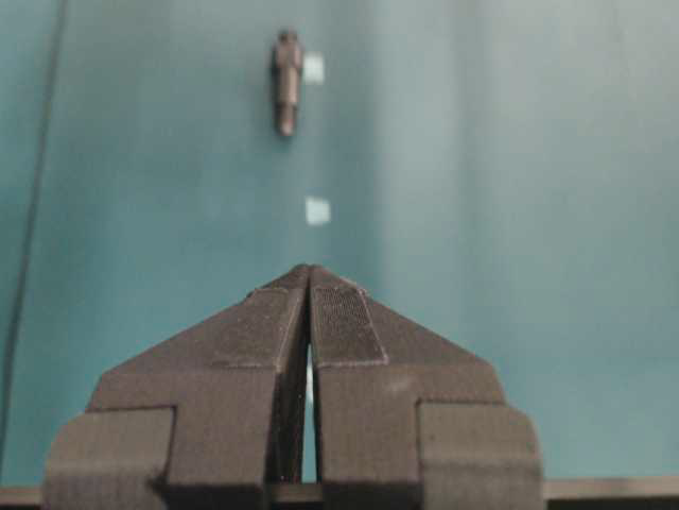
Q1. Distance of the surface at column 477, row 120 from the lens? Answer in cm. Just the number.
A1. 36.2

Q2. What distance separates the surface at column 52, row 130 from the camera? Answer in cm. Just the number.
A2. 36.1

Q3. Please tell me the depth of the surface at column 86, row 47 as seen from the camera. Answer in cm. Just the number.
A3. 37.4

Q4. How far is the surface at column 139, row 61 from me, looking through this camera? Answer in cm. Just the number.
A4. 37.1

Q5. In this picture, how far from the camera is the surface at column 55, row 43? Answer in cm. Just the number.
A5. 37.5

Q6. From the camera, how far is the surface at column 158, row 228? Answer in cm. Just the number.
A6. 34.8

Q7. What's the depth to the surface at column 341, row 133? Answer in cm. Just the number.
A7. 36.2

